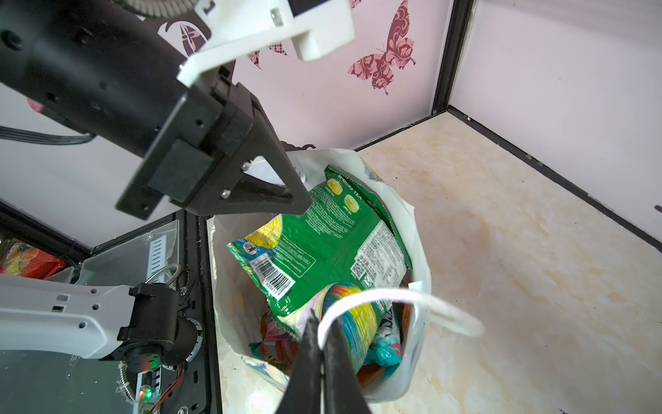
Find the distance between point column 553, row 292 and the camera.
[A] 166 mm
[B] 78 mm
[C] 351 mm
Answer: [C]
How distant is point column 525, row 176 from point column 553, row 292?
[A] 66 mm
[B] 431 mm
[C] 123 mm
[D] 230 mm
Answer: [D]
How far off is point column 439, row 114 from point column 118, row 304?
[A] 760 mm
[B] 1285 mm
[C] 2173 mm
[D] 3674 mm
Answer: [A]
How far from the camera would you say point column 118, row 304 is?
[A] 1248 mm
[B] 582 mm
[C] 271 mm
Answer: [C]
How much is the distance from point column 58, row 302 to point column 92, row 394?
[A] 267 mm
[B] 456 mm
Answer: [A]
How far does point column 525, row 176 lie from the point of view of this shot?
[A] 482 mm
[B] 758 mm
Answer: [A]
